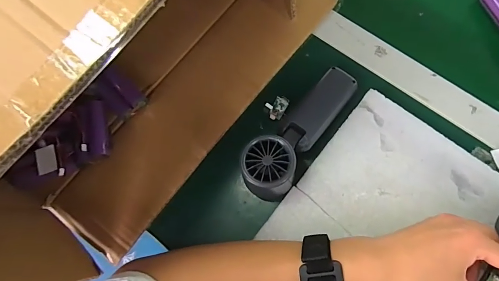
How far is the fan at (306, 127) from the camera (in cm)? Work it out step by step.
Edge pixels: (337, 68), (253, 194)
True size ≈ 16.0 cm
Size in pixels = √((337 - 253)² + (194 - 68)²) = 151 px
Focal length ≈ 330 px
Depth = focal length × true size / size in pixels = 330 × 16.0 / 151 = 35.0 cm
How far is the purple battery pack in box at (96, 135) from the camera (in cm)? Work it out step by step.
Edge pixels: (94, 98), (94, 161)
True size ≈ 7.0 cm
Size in pixels = 161 - 98 = 63 px
Depth = focal length × true size / size in pixels = 330 × 7.0 / 63 = 36.7 cm
